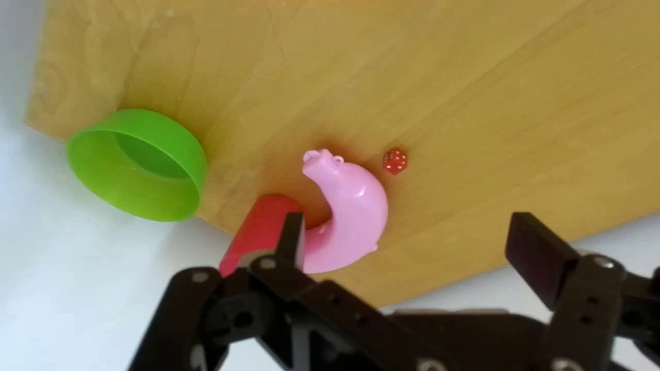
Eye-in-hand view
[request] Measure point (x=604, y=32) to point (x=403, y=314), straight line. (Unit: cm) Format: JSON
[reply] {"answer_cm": 23.8}
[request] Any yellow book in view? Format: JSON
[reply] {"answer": false}
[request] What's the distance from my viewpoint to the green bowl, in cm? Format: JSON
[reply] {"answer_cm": 32.4}
